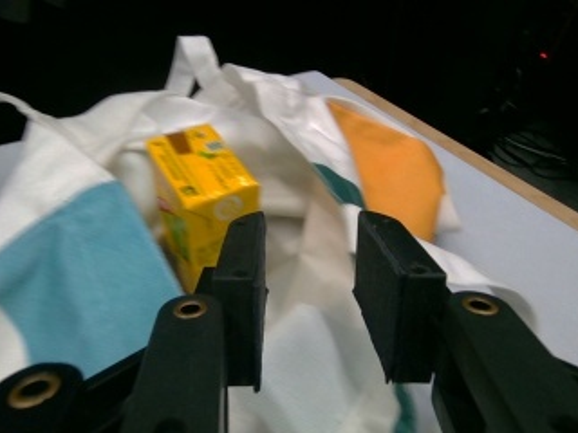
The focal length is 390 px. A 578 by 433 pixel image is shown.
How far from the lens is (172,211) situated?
20.7 centimetres

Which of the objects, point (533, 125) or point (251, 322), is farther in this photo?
point (533, 125)

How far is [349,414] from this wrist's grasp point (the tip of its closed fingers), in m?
0.115

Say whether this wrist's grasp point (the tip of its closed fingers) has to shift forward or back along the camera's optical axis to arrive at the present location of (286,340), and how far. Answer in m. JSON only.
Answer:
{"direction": "forward", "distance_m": 0.077}

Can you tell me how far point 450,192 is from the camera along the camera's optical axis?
379mm

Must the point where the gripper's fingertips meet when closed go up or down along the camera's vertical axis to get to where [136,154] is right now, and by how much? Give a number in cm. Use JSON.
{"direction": "up", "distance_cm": 4.7}

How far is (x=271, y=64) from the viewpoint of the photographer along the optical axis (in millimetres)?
1324

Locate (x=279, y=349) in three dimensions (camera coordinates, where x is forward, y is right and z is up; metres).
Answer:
(0.187, -0.005, -0.063)

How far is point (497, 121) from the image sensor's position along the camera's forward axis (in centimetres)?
165.8

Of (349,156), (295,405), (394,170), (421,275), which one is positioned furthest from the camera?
(394,170)

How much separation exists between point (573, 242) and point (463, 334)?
35.3 cm

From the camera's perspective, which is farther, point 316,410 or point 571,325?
point 571,325

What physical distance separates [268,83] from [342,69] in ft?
4.506

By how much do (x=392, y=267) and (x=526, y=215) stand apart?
0.348 meters

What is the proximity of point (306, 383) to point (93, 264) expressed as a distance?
110mm

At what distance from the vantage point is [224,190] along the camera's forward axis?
0.189 m

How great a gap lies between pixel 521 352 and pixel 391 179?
0.216m

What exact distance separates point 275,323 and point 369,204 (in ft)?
0.333

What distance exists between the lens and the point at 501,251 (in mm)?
326

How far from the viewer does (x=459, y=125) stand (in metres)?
1.530

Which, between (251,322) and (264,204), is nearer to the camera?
(251,322)

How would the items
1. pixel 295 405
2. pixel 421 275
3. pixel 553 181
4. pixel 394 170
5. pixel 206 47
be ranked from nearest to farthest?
1. pixel 421 275
2. pixel 295 405
3. pixel 394 170
4. pixel 206 47
5. pixel 553 181

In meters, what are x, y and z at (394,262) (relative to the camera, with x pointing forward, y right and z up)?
(0.077, 0.020, -0.009)

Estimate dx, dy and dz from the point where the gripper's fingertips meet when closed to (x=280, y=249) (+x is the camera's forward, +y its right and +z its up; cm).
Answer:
(16.9, -1.2, -1.7)

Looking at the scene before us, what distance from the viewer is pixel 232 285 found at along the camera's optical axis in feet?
0.235

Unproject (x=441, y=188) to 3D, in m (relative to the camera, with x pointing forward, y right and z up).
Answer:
(0.274, 0.105, 0.019)

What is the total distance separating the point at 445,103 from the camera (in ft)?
4.882
